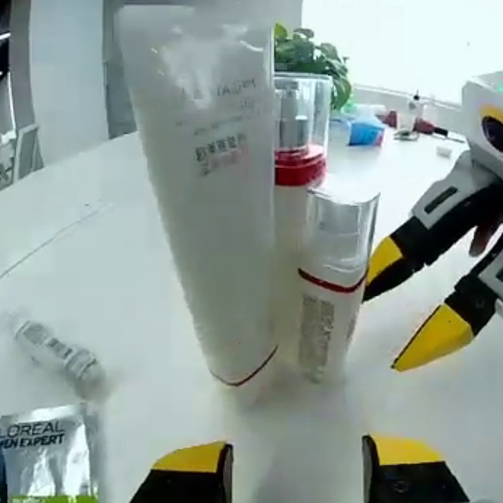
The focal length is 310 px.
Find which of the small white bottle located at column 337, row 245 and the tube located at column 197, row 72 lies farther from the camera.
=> The small white bottle.
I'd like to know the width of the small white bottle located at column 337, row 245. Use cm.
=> 3 centimeters.
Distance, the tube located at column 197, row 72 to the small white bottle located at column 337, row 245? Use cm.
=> 8 centimeters.
